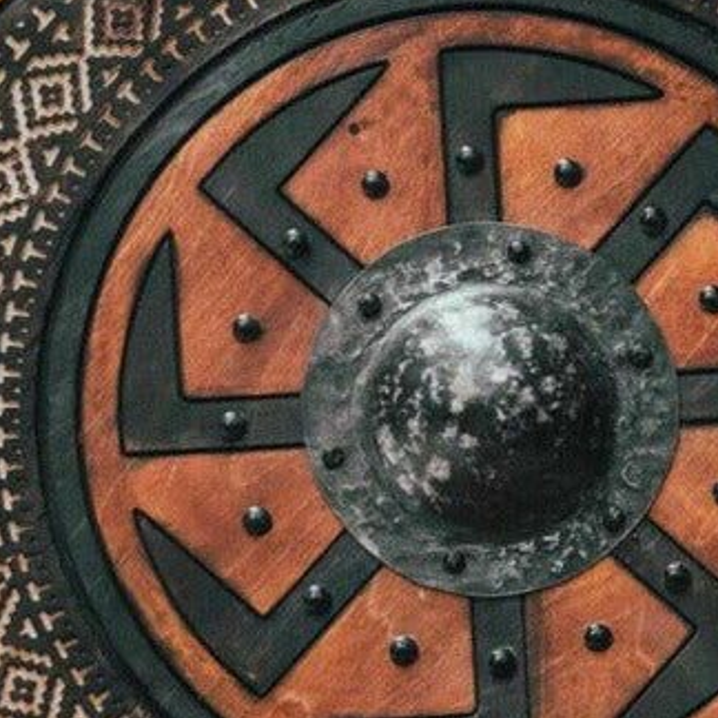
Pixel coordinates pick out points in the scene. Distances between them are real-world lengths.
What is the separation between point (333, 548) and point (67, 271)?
37 centimetres

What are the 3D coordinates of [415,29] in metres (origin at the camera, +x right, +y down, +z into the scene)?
(0.05, -0.32, 2.38)

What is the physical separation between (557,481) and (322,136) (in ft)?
1.33

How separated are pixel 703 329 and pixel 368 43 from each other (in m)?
0.43

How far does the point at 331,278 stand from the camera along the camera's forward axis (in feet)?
7.89

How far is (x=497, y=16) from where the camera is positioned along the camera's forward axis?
7.80 ft

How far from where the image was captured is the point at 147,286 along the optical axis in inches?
94.5

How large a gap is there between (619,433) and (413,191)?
1.01 feet

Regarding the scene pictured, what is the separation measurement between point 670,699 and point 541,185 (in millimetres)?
516

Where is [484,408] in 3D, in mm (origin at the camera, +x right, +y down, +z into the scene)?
(119, 47, 2340)

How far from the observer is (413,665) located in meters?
2.39

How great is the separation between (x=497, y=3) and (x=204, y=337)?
0.43 meters

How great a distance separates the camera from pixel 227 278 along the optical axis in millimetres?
2400

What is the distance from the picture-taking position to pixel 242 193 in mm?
2395

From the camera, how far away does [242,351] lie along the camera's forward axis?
94.6 inches

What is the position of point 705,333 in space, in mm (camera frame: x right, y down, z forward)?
(338, -25, 2388)

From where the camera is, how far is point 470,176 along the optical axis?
2.39 metres

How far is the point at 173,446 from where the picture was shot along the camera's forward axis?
2.41 metres
